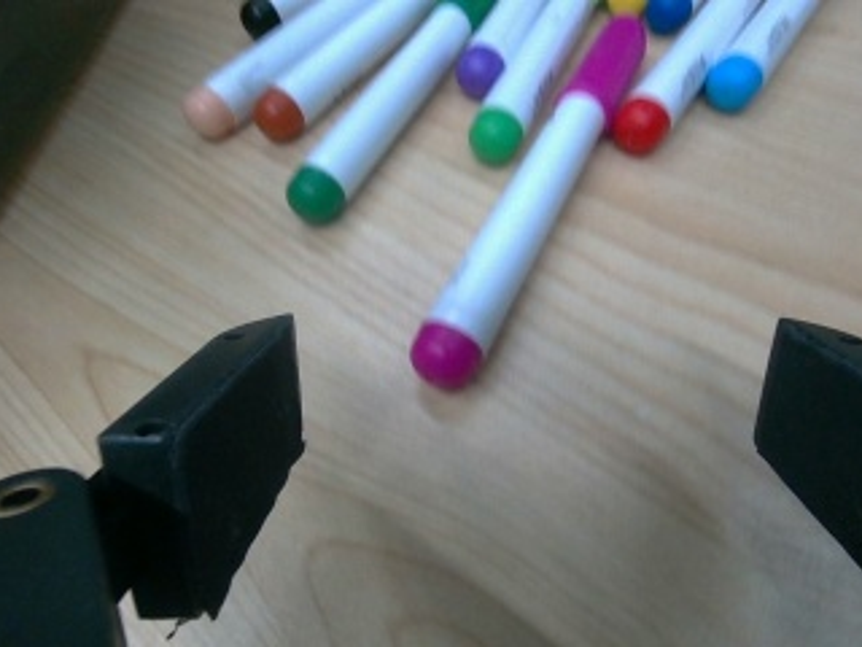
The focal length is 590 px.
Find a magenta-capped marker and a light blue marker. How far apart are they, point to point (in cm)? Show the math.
Magenta-capped marker: at (604, 74), depth: about 16.8 cm
Light blue marker: at (739, 74), depth: about 16.6 cm
Offset across the image: about 3.8 cm
Depth offset = 16.8 - 16.6 = 0.2 cm
Total distance = sqrt(offset across the image^2 + depth offset^2) = sqrt(3.8^2 + 0.2^2) = 3.8 cm
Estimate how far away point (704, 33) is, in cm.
17.6
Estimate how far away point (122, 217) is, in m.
0.166
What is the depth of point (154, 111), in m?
0.193
